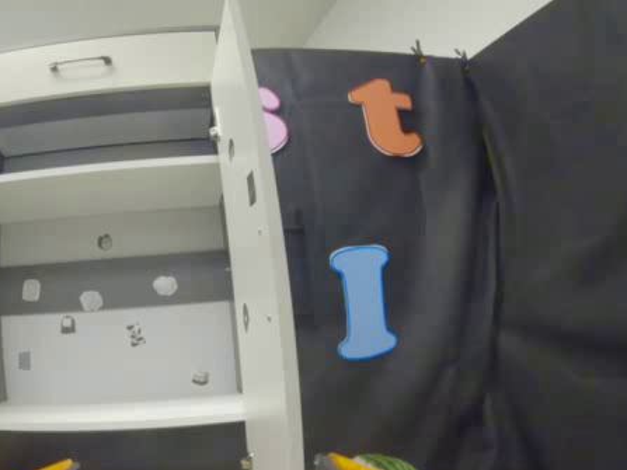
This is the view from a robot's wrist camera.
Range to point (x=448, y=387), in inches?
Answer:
around 44.1in
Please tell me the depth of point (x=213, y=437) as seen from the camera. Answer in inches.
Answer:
around 34.4in
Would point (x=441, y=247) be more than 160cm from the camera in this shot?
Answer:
no
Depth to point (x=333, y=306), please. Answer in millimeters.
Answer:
around 1085mm
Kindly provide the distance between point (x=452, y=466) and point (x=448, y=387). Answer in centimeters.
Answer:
around 27.3cm
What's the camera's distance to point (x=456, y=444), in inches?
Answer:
around 43.3in
